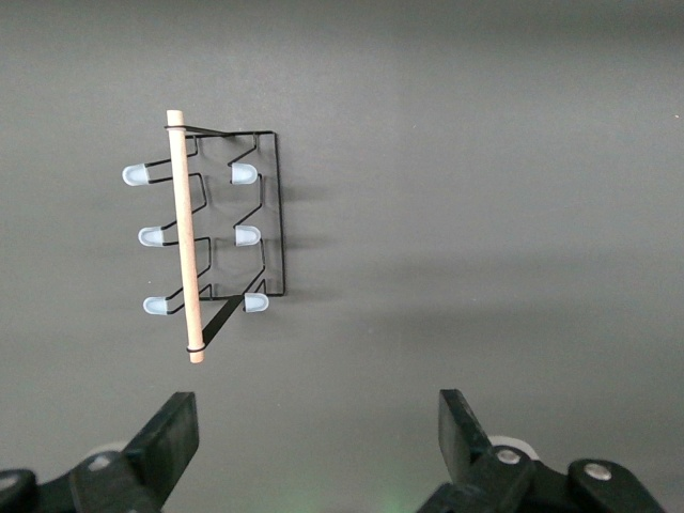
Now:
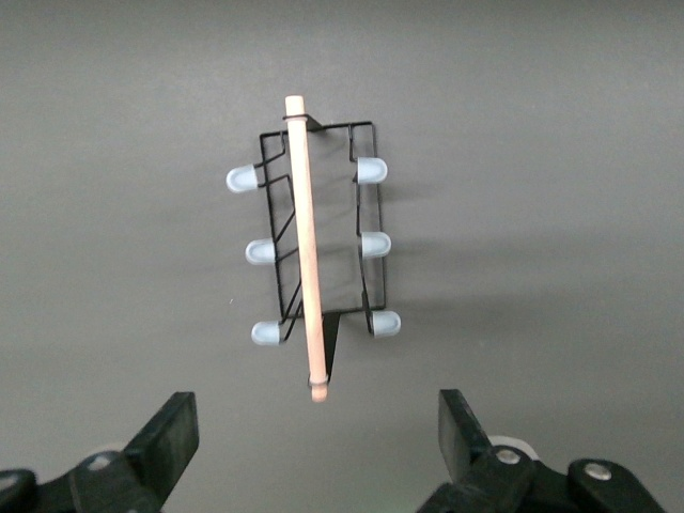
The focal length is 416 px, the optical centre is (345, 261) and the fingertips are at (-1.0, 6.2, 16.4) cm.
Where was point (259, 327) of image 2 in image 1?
[149, 301]
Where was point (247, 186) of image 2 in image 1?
[140, 181]
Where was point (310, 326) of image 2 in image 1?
[186, 300]
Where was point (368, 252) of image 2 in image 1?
[241, 242]
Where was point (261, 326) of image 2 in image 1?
[151, 300]
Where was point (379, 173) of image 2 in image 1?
[250, 177]
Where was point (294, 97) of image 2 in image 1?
[174, 111]
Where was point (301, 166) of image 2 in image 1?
[179, 168]
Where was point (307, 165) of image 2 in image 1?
[184, 167]
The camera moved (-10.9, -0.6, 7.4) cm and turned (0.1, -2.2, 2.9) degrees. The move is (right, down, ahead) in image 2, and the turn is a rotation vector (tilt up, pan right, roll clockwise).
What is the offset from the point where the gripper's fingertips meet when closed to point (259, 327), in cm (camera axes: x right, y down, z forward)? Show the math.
Same point in image 1: (149, 301)
Lens distortion: small
With the camera's turn undone = (149, 301) rotated by (-0.1, 2.2, -2.9) degrees = (170, 310)
Disparity in x = 170 − 259 = -89 px
Pixels from centre = 170 − 345 = -175 px
Depth = (focal length × move right − pixels from centre × move ahead) / disparity = (416 × (-10.9) − (-175) × 7.4) / (-89) = (-4534.4 − (-1295)) / (-89) = -3239.4 / (-89) = 36.4 cm
Right of the camera = (x − centre x) × depth / focal length = (259 − 345) × 36.4 / 416 = -7.5 cm
Down from the camera = (y − centre y) × depth / focal length = (327 − 261) × 36.4 / 416 = 5.8 cm
Offset = (right, down, depth) − fingertips = (-7.5, 5.8, 36.4) − (-1.0, 6.2, 16.4) = (-6.5, -0.4, 20.0) cm
Between the fingers? no
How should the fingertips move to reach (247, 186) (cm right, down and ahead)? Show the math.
Same point in image 1: (140, 181)
Lens distortion: small
With the camera's turn undone = (140, 181) rotated by (-0.1, 2.2, -2.9) degrees = (156, 193)
Disparity in x = 156 − 247 = -91 px
Pixels from centre = 156 − 345 = -189 px
Depth = (focal length × move right − pixels from centre × move ahead) / disparity = (416 × (-10.9) − (-189) × 7.4) / (-91) = (-4534.4 − (-1398.6)) / (-91) = -3135.8 / (-91) = 34.5 cm
Right of the camera = (x − centre x) × depth / focal length = (247 − 345) × 34.5 / 416 = -8.1 cm
Down from the camera = (y − centre y) × depth / focal length = (186 − 261) × 34.5 / 416 = -6.2 cm
Offset = (right, down, depth) − fingertips = (-8.1, -6.2, 34.5) − (-1.0, 6.2, 16.4) = (-7.1, -12.4, 18.1) cm
Between the fingers? no
